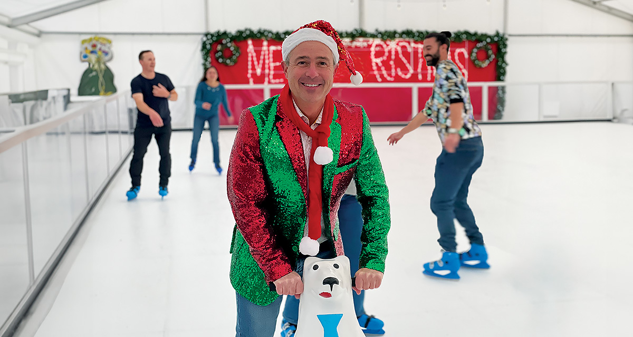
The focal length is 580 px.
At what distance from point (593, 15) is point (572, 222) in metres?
14.2

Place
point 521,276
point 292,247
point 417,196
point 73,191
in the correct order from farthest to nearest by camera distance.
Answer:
point 417,196 > point 73,191 > point 521,276 > point 292,247

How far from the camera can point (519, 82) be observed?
1352 cm

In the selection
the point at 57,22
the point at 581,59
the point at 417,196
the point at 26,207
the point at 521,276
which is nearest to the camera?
the point at 26,207

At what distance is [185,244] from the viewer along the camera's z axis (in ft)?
12.6

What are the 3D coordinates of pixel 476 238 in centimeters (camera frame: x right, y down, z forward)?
(92, 40, 331)

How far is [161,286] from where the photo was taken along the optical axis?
120 inches

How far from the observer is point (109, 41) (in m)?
13.6

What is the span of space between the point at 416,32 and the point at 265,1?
13.0ft

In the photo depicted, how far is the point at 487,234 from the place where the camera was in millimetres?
4004

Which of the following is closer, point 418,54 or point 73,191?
point 73,191

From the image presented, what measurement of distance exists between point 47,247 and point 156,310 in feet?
2.77

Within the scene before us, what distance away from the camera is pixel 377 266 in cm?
142

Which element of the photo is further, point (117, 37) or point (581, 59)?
point (581, 59)

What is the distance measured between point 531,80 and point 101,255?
48.3 feet

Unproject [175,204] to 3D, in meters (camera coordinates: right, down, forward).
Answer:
(-1.26, 0.33, 5.15)

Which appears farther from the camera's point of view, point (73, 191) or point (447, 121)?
point (73, 191)

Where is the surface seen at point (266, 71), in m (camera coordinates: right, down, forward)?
(-1.24, -2.40, 14.29)

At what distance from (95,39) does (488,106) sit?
9.27 metres

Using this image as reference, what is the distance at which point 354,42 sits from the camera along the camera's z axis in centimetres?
1445

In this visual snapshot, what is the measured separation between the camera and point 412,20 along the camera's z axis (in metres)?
15.4

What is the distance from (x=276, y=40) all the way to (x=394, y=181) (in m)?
8.88

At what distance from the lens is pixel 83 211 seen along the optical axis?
4.51 meters
